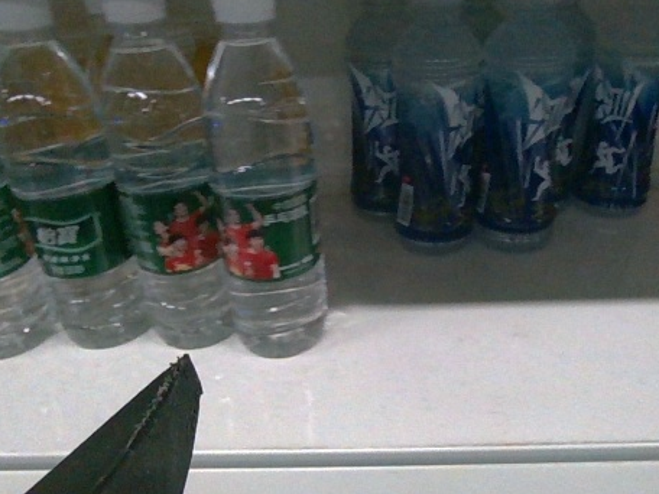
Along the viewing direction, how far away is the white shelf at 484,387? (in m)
~0.346 metres
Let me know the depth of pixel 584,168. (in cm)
~52.2 centimetres
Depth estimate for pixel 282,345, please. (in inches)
~15.0 inches
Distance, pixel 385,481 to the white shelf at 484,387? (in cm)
~8.4 centimetres
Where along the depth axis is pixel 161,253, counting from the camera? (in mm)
~361 millimetres
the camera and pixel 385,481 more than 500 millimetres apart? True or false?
false
